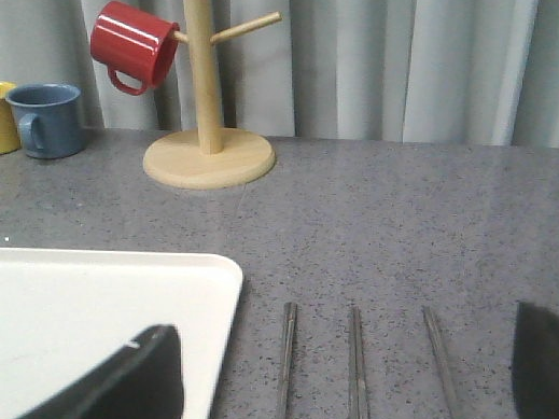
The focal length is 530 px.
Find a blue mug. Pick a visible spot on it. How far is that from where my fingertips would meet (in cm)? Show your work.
Where the fingertips would meet: pixel (355, 359), depth ≈ 11.7 cm
Blue mug: pixel (44, 108), depth ≈ 57.6 cm
Ahead = object depth - fingertip depth = 57.6 - 11.7 = 45.9 cm
Right of the fingertips ≈ -32.2 cm
Down from the fingertips ≈ -14.6 cm
Distance = sqrt(ahead^2 + right^2 + down^2) = sqrt(45.9^2 + (-32.2)^2 + (-14.6)^2) = 57.9 cm
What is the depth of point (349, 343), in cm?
38.0
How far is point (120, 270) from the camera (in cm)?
43.3
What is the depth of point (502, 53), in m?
0.655
